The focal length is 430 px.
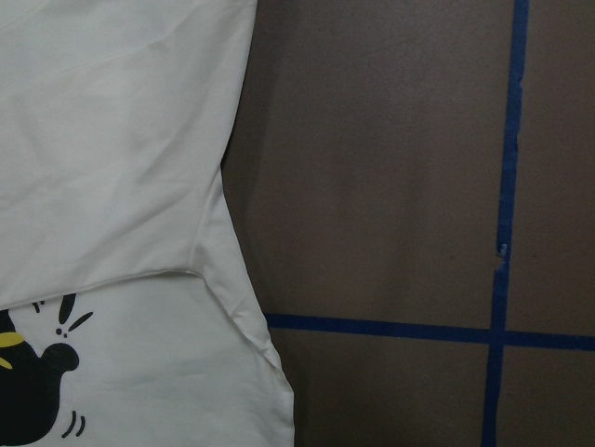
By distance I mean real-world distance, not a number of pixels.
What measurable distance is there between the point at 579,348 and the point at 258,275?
0.223 metres

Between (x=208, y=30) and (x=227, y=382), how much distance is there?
248 mm

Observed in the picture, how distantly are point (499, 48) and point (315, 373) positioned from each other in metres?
0.257

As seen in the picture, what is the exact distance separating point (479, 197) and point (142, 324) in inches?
9.83

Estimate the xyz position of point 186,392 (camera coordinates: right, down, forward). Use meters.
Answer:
(-0.078, 0.119, 0.300)

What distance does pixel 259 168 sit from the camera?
30.3 centimetres

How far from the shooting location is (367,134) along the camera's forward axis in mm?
299

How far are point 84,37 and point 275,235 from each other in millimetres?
200

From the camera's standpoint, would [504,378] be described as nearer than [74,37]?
Yes

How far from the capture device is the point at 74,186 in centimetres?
30.8

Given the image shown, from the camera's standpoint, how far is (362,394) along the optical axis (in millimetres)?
297

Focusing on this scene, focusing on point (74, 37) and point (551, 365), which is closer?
point (551, 365)

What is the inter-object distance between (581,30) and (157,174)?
310mm

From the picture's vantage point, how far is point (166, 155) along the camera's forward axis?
30.6 centimetres

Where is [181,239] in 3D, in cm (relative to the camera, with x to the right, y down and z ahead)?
(-8.2, 1.2, 30.2)

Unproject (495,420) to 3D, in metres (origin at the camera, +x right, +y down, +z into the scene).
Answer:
(0.134, 0.135, 0.292)

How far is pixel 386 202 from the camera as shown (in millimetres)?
298

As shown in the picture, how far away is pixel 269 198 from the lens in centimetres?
30.3

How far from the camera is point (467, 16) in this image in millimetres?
297

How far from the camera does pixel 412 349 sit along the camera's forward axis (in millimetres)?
295
